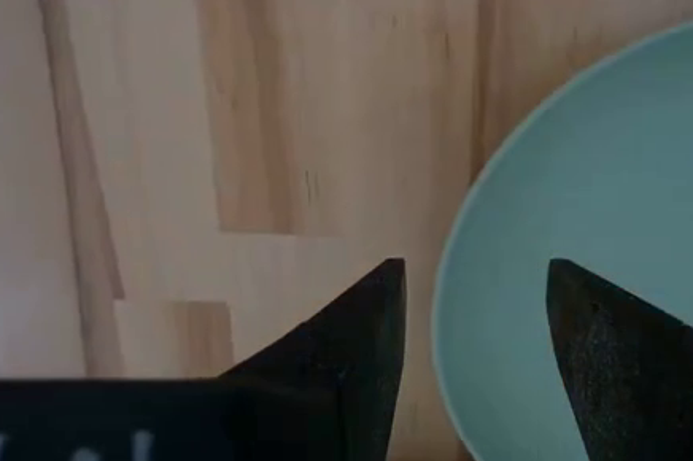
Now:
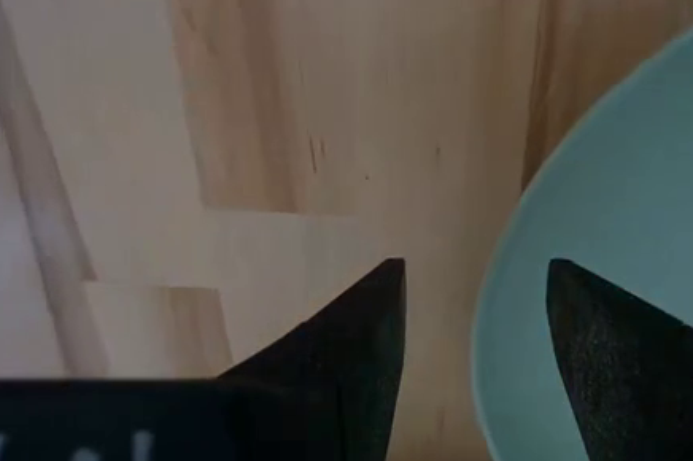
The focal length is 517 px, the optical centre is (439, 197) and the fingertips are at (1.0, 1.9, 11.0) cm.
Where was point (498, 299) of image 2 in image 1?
[453, 297]
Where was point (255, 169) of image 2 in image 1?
[262, 200]
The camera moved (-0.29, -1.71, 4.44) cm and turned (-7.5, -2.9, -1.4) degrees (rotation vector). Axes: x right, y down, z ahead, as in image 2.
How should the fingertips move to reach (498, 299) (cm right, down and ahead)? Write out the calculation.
Same point in image 1: (453, 297)
Lens distortion: small
Corrected for the turn = (453, 297) rotated by (7.5, 2.9, 1.4) degrees = (477, 229)
Disparity in y = 229 − 299 = -70 px
Pixels from centre = 229 − 197 = 32 px
Depth = (focal length × move down − pixels from centre × move ahead) / disparity = (517 × (-1.71) − 32 × 4.44) / (-70) = (-884.07 − 142.08) / (-70) = -1026.15 / (-70) = 14.7 cm
Right of the camera = (x − centre x) × depth / focal length = (498 − 439) × 14.7 / 517 = 1.7 cm
Down from the camera = (y − centre y) × depth / focal length = (299 − 197) × 14.7 / 517 = 2.9 cm
Offset = (right, down, depth) − fingertips = (1.7, 2.9, 14.7) − (1.0, 1.9, 11.0) = (0.7, 1.0, 3.7) cm
Between the fingers? no
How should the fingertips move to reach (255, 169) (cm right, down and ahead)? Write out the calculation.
Same point in image 1: (262, 200)
Lens distortion: small
Corrected for the turn = (262, 200) rotated by (7.5, 2.9, 1.4) degrees = (290, 128)
Disparity in y = 128 − 169 = -41 px
Pixels from centre = 128 − 197 = -69 px
Depth = (focal length × move down − pixels from centre × move ahead) / disparity = (517 × (-1.71) − (-69) × 4.44) / (-41) = (-884.07 − (-306.36)) / (-41) = -577.71 / (-41) = 14.1 cm
Right of the camera = (x − centre x) × depth / focal length = (255 − 439) × 14.1 / 517 = -5.0 cm
Down from the camera = (y − centre y) × depth / focal length = (169 − 197) × 14.1 / 517 = -0.8 cm
Offset = (right, down, depth) − fingertips = (-5.0, -0.8, 14.1) − (1.0, 1.9, 11.0) = (-6.0, -2.7, 3.1) cm
Between the fingers? no
